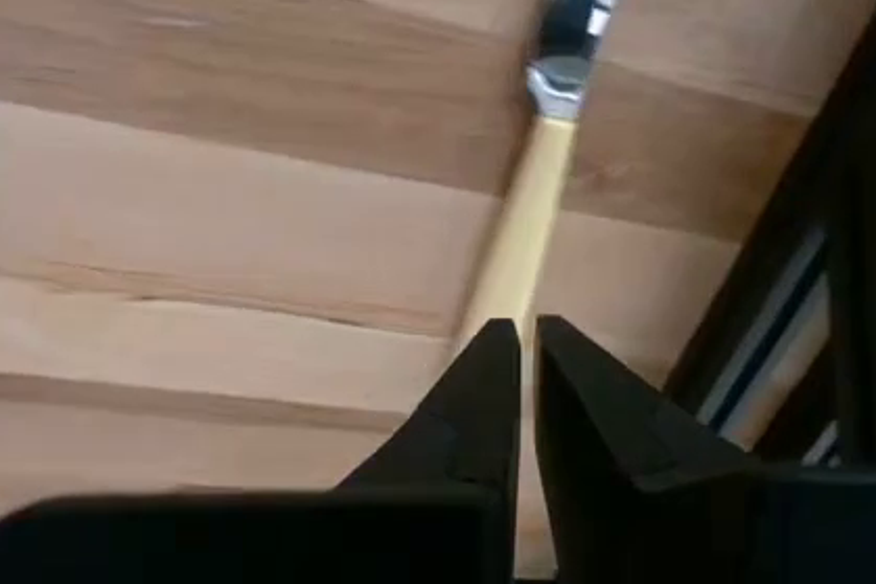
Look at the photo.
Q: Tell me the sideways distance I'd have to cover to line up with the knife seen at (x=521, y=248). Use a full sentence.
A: The left/right displacement of the knife seen at (x=521, y=248) relative to the tool tip is 0.9 cm to the right.
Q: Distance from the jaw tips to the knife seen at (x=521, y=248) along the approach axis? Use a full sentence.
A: Ignoring sideways offset, the knife seen at (x=521, y=248) is ahead of the fingertips along the tool axis by 8.8 cm.
